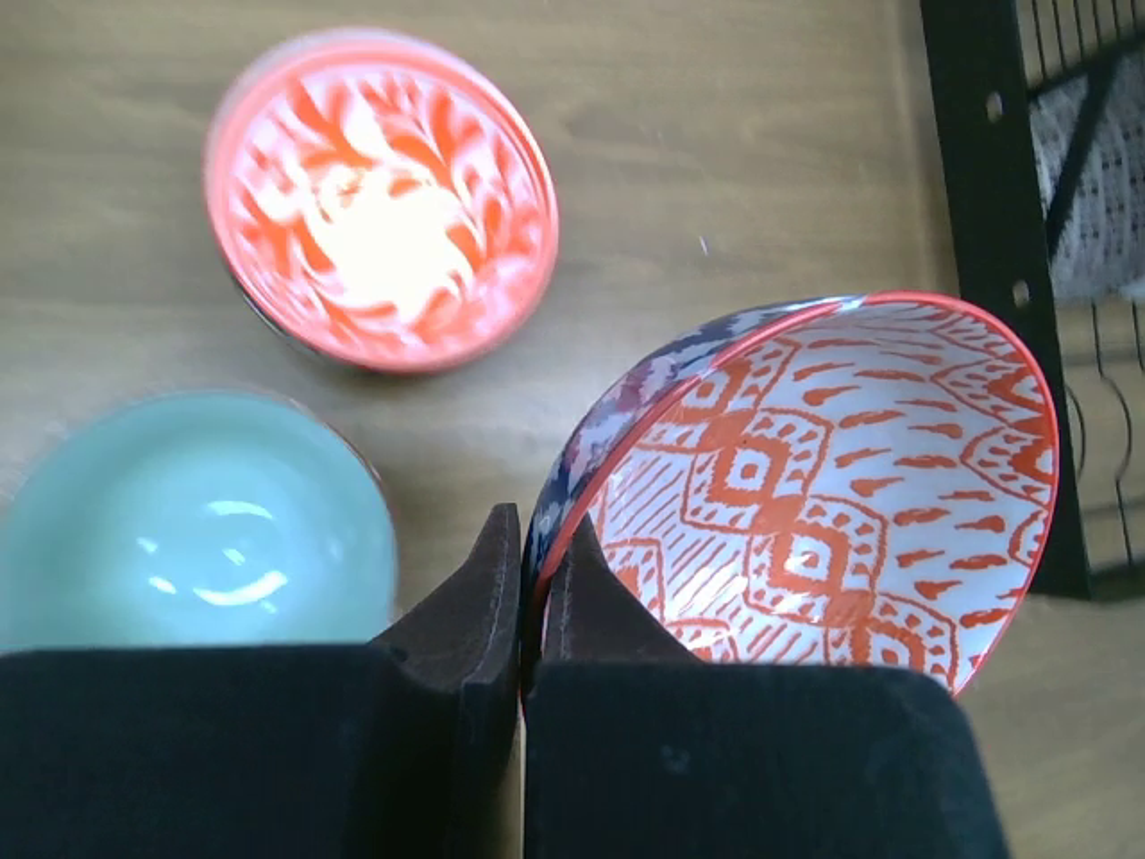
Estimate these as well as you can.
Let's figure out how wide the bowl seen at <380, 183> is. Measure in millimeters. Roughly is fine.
113 millimeters
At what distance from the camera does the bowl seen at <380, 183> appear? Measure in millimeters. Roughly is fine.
273 millimeters
